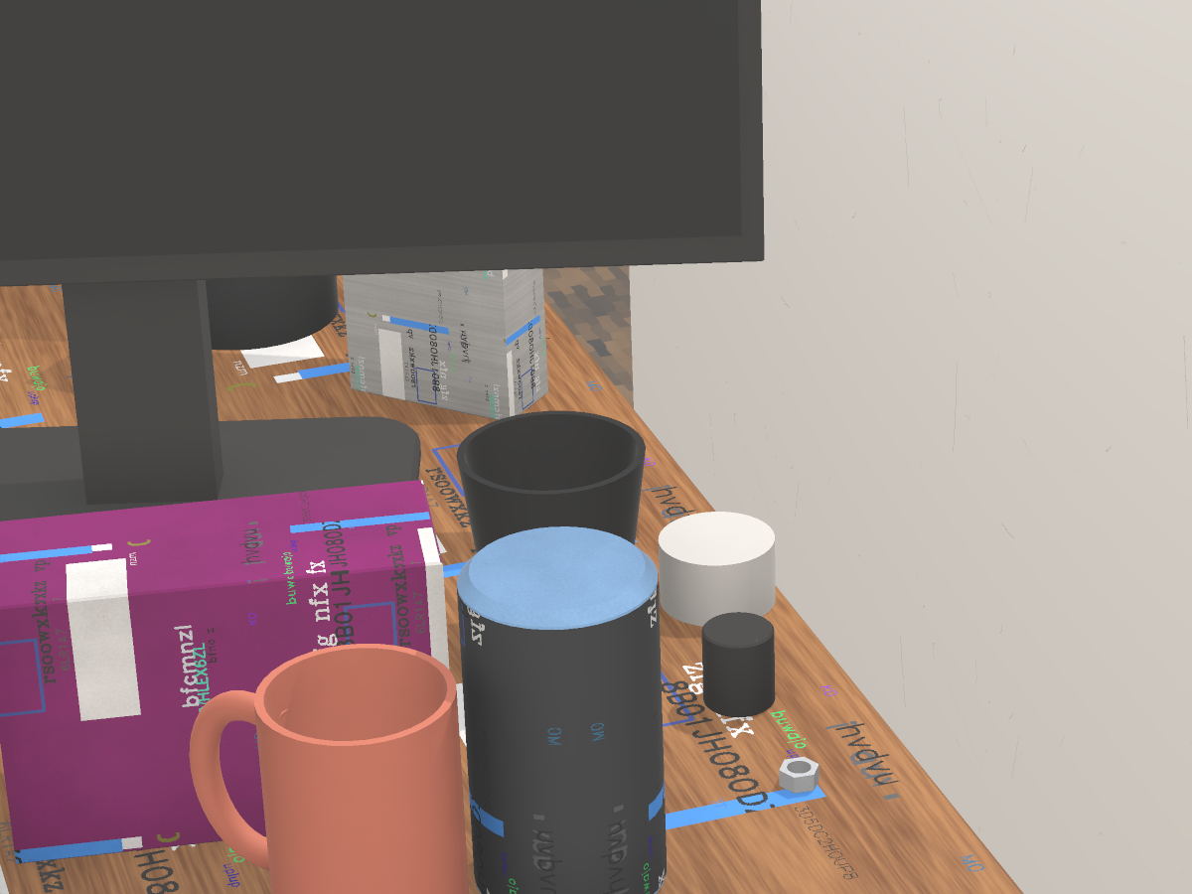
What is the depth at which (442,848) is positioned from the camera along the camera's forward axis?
1066mm

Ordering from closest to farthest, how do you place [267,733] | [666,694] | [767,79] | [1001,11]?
[267,733], [666,694], [1001,11], [767,79]

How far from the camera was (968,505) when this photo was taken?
1625 mm

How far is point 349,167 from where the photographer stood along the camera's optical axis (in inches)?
51.46

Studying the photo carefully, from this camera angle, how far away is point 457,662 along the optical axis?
1273 millimetres

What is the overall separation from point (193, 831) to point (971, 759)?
2.025 ft

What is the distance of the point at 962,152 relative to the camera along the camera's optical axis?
1.56 m

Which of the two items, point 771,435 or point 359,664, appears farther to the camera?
point 771,435

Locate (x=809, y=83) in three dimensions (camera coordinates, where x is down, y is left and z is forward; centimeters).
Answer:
(-19.2, -11.2, 174.3)

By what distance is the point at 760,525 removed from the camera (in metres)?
1.31

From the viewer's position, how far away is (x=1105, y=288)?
1431mm

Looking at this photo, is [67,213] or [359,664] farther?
[67,213]

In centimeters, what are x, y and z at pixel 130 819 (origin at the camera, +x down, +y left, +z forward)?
(13.0, 16.3, 115.4)

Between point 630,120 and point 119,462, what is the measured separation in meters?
0.26

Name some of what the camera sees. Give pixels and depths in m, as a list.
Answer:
- mug (346, 789): 1.041 m
- cylinder (738, 665): 1.218 m

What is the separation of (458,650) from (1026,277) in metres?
0.37

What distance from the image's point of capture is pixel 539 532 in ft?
3.62

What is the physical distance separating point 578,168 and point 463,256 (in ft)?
0.20
